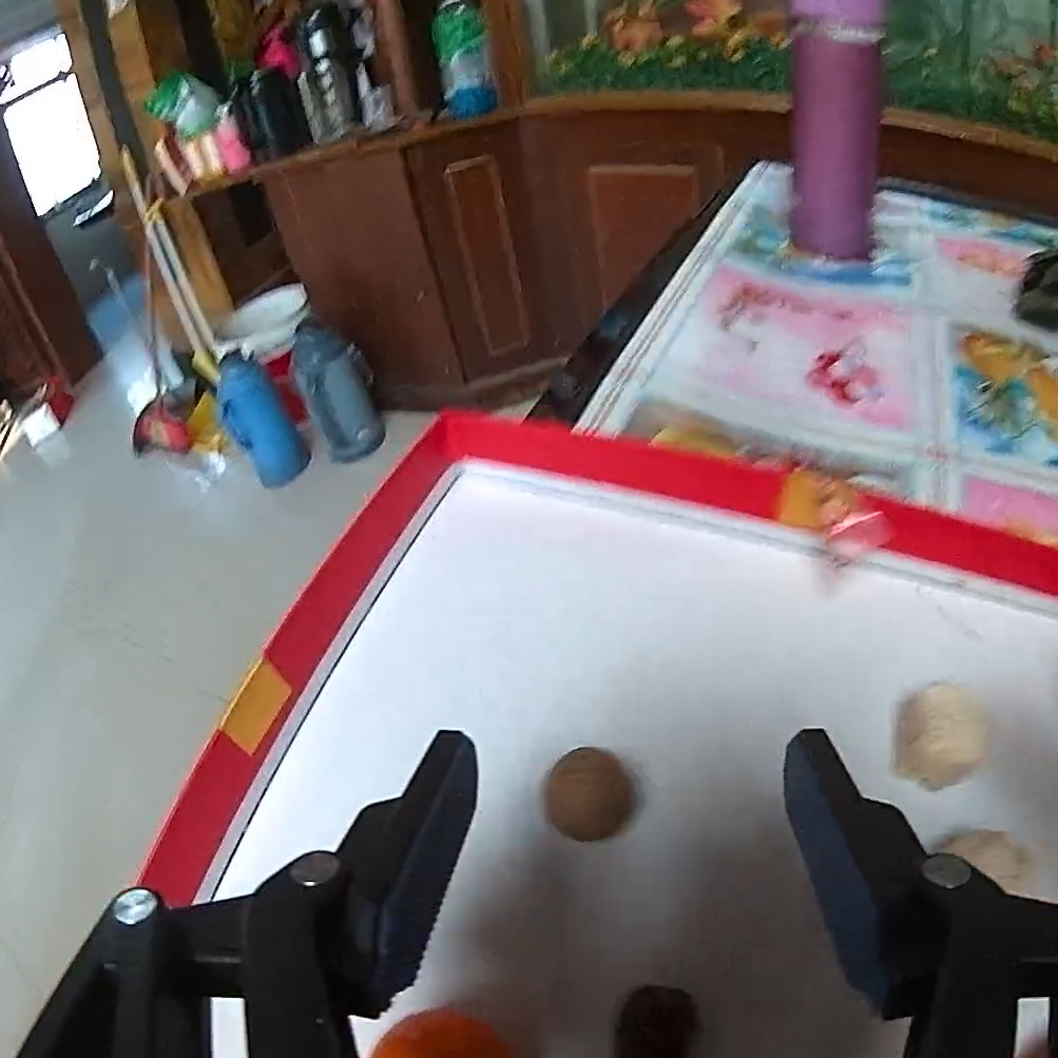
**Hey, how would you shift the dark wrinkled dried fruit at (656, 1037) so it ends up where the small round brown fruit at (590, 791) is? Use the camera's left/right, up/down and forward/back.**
left: 1.5 cm, up: 4.7 cm, forward: 3.4 cm

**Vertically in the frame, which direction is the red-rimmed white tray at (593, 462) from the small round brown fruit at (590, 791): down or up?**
up

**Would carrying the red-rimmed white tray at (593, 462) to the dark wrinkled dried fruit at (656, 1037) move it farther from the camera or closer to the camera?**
closer

